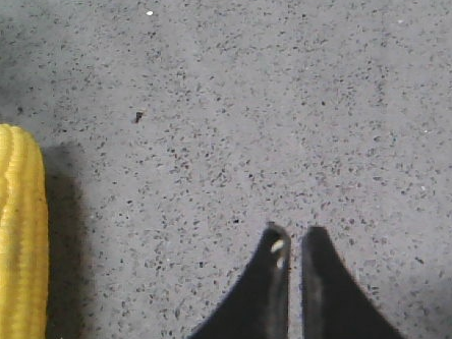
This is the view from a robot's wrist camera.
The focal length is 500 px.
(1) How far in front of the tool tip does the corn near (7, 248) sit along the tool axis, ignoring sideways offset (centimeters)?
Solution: It's 7.8 cm.
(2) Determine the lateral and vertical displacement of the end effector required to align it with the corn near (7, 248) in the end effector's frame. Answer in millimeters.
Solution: Move the gripper 117 mm left and 48 mm down.
